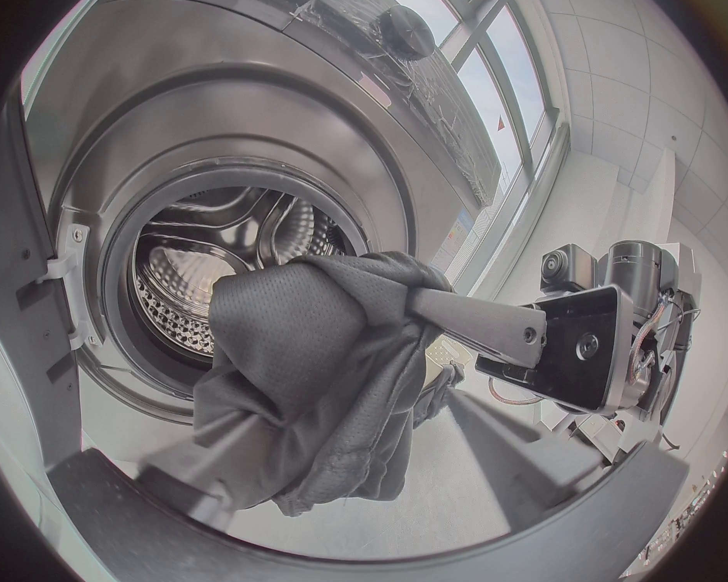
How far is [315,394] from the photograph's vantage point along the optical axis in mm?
71

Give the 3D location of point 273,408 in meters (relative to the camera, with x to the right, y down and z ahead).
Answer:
(-0.034, 0.045, 0.066)

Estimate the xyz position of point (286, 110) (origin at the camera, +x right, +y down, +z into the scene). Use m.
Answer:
(-0.060, -0.139, 0.116)

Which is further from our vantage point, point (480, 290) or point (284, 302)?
point (480, 290)

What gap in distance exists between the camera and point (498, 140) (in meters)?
1.130

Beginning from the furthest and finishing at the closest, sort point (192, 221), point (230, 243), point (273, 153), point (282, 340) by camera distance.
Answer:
point (230, 243), point (192, 221), point (273, 153), point (282, 340)

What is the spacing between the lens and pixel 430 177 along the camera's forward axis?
0.708 ft

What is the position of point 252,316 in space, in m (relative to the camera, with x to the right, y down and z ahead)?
(-0.036, 0.008, 0.061)

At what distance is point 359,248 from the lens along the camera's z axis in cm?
22.7

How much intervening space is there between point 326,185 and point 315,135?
4.6 centimetres

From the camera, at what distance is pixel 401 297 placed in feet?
0.274

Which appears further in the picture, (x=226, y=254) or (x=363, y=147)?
(x=226, y=254)

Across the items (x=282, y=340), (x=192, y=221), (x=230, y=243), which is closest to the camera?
(x=282, y=340)

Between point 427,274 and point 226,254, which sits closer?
point 427,274

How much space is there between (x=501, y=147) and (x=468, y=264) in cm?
107.3

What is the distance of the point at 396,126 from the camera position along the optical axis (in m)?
0.158

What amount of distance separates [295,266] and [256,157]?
0.395ft

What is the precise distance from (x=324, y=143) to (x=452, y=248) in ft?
0.871

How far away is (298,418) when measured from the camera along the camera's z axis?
6.9 cm

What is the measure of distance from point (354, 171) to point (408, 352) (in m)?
0.172

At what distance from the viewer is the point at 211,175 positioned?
0.371 feet

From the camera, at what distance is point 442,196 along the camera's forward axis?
0.245 metres

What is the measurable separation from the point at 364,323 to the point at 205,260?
0.473 m
